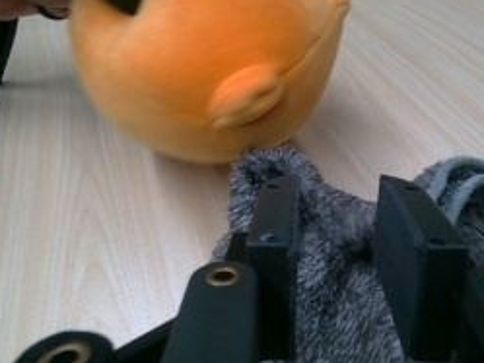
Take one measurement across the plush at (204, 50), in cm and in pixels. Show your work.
True span ≈ 12.7 cm
Edge pixels: (73, 7), (324, 90)
Span in the image = √((324 - 73)² + (90 - 7)²) = 264 px
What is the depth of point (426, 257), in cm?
7.2
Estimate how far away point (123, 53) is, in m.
0.18
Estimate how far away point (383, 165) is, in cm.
25.0
